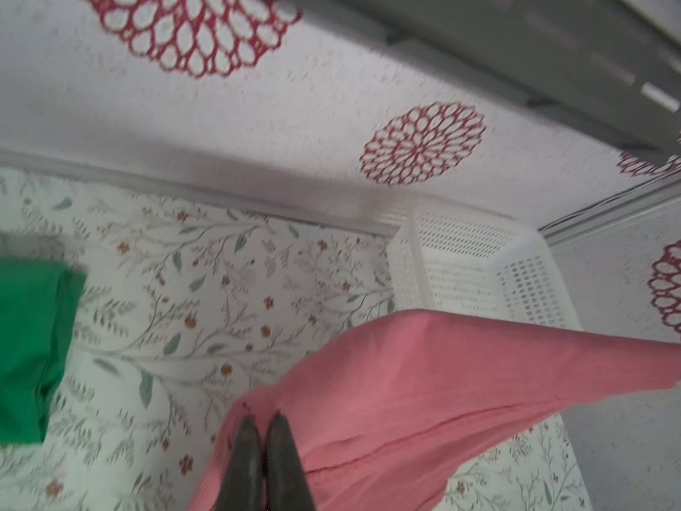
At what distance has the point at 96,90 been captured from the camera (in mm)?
313

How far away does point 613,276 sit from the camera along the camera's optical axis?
763mm

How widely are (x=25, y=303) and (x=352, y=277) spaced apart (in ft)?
1.481

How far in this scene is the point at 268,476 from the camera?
0.072 meters

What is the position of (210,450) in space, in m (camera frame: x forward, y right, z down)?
(0.365, -0.153, 0.214)

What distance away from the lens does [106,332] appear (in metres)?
0.339

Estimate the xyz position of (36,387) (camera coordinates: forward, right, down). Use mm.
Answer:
(261, -288, 119)

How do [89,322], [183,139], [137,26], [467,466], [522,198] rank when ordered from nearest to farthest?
[137,26]
[89,322]
[183,139]
[467,466]
[522,198]

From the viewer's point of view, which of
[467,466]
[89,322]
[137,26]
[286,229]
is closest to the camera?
[137,26]

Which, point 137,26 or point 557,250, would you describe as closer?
point 137,26

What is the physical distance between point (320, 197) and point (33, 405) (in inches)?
18.55

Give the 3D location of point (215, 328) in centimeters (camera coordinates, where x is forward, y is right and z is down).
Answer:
(41.6, -16.8, 9.1)

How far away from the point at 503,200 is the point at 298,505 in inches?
28.57

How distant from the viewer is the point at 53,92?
11.85 inches

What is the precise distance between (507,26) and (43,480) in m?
0.553

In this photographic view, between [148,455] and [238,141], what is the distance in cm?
37.4

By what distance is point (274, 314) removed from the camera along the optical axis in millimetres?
472

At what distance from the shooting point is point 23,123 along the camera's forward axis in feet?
1.056

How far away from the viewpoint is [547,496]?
2.121 feet

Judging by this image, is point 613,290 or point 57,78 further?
point 613,290

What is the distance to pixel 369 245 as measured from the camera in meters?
0.631

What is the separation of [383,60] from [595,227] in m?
0.614
